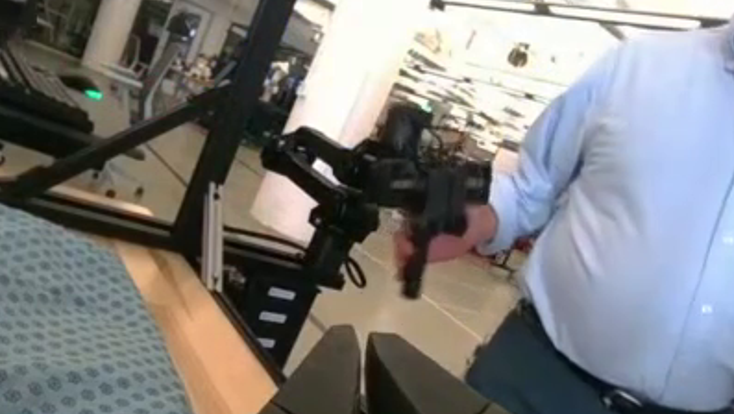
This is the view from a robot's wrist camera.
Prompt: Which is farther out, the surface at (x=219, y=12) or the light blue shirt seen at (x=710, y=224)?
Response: The surface at (x=219, y=12)

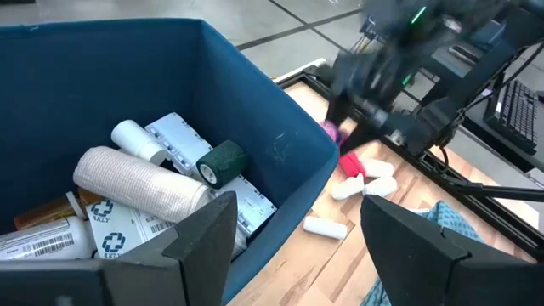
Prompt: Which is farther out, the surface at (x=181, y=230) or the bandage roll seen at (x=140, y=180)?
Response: The bandage roll seen at (x=140, y=180)

